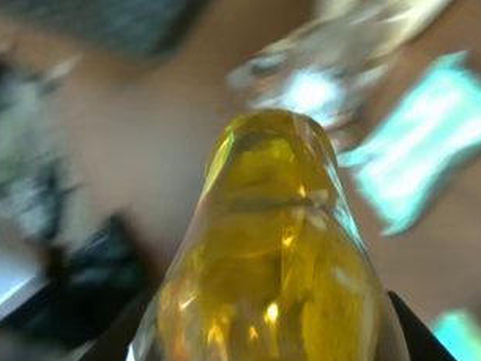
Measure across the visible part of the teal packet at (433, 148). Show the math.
Real size ≈ 6.5 cm
Edges: (397, 108), (454, 171)
Apparent size = √((454 − 397)² + (171 − 108)²) = 85 px
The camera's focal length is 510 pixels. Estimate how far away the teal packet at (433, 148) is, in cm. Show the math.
Depth = focal length × real size / apparent size = 510 × 6.5 / 85 = 39.0 cm
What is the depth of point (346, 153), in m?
0.448
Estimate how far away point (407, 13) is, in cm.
42.8
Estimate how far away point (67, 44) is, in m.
0.954
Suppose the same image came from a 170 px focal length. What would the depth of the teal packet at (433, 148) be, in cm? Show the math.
Depth = focal length × real size / apparent size = 170 × 6.5 / 85 = 13.0 cm
